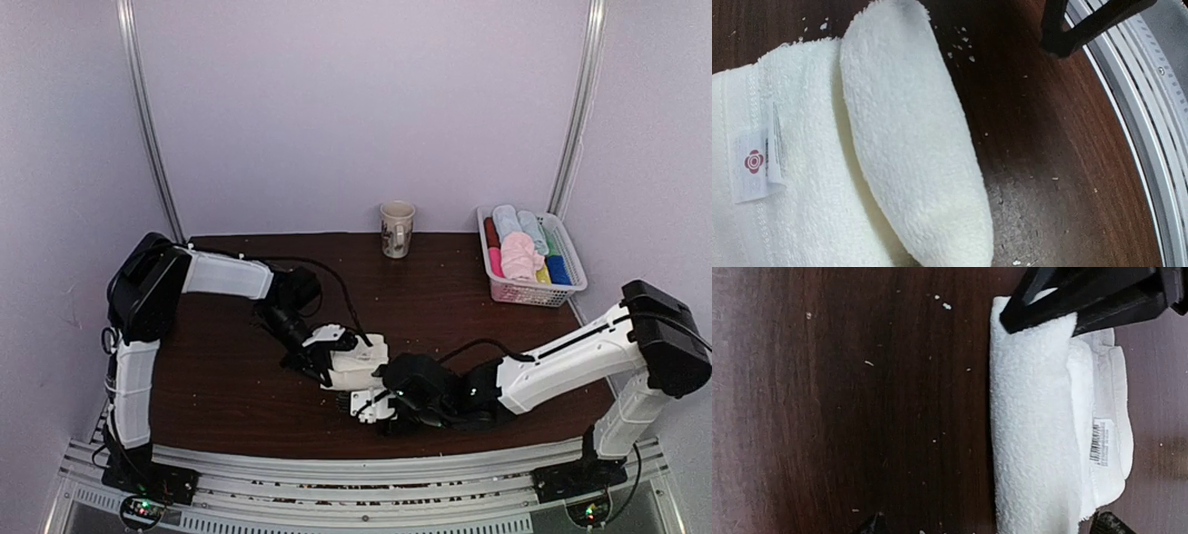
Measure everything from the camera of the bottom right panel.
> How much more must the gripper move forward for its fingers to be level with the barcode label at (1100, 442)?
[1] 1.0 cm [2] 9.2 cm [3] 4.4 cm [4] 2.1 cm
[2] 9.2 cm
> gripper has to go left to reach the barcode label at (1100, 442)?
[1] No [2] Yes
[1] No
